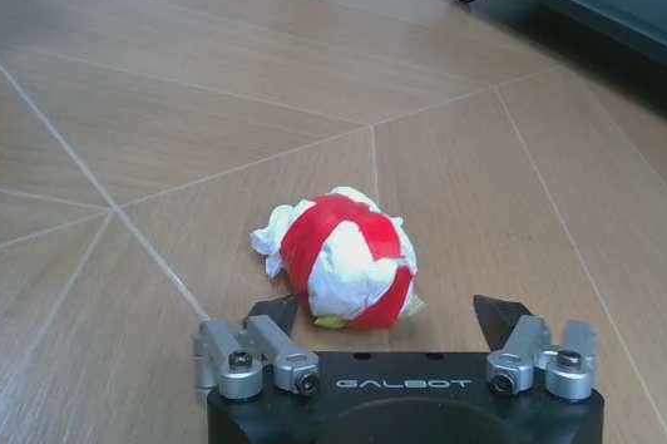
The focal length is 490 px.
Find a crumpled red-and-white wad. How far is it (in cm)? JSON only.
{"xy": [345, 259], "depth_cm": 21.1}
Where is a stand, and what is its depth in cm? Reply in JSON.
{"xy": [632, 3], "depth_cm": 65.9}
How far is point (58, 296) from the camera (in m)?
0.20
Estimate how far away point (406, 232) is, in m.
0.30
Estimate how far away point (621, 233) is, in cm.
36.1
